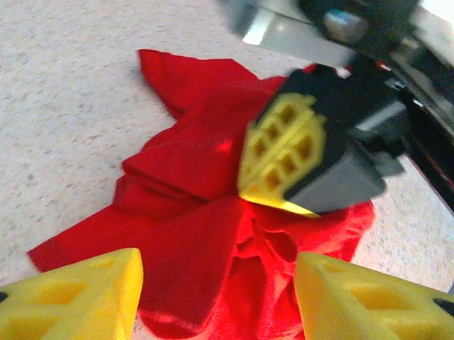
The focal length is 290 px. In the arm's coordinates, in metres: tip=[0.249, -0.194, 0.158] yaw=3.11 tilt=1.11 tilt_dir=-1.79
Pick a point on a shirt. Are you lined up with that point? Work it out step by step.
Shirt: at (192, 175)
Going straight down, the gripper lands at: (187, 288)
Error right in the image ≈ 0.002 m
Error up in the image ≈ 0.063 m
Image right, in the arm's axes = (cos(yaw), sin(yaw)) = (cos(3.11), sin(3.11)) = (-1.000, 0.032)
Image up, in the arm's axes = (-sin(yaw), cos(yaw)) = (-0.032, -1.000)
Move = error right × image right + error up × image up = 0.002 × (-1.000, 0.032) + 0.063 × (-0.032, -1.000) = (-0.004, -0.063) m
Goal = tip + move = (0.249, -0.194) + (-0.004, -0.063) = (0.245, -0.257) m
Length of the move = √((-0.004)² + (-0.063)²) = 0.063 m
Lined up (within 0.02 m)? 0.063 ≥ 0.02, so no
